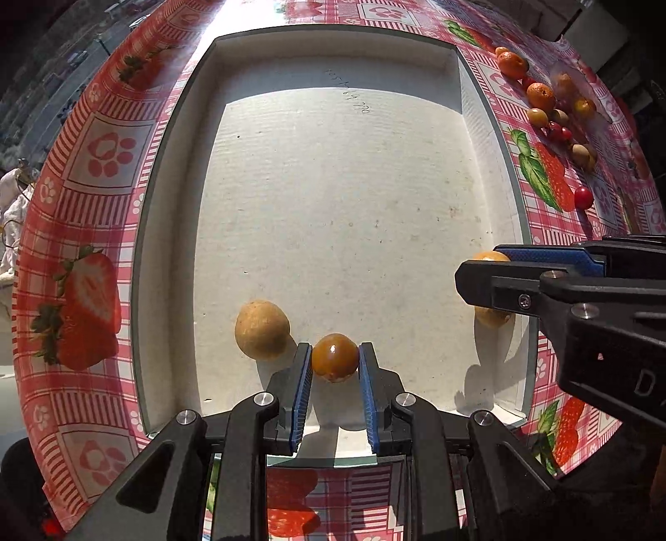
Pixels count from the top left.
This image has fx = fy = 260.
Compared with the spot at pixel column 301, row 199, is the spot at pixel column 277, row 385 farther from the camera? No.
Where along the depth axis is the spot at pixel column 475, row 407, counting from the camera? ~129 millimetres.
Tell me the distance between the camera and the spot at pixel column 341, row 162. ~139 millimetres.
does the spot at pixel column 463, row 286 sit closer to the lens than the spot at pixel column 457, row 133 does Yes.
